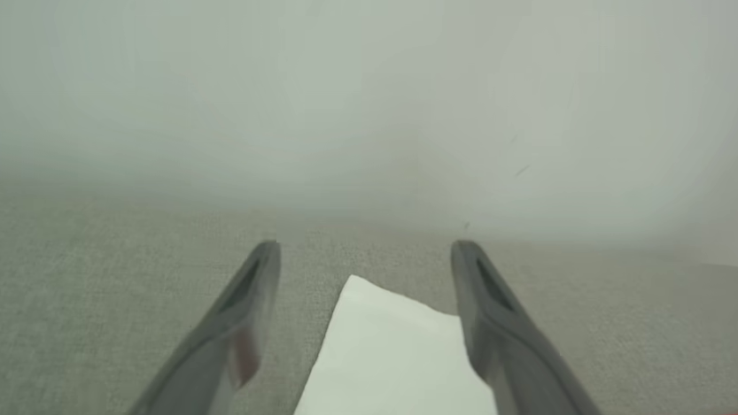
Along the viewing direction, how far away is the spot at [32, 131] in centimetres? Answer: 34.7 centimetres from the camera.
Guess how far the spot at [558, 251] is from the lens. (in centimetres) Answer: 37.1 centimetres from the camera.
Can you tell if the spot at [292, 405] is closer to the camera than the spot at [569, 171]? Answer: Yes
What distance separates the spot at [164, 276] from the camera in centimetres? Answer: The camera is 22.0 centimetres from the spot at [164, 276].
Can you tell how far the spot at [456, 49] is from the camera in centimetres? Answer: Looks like 37.3 centimetres.
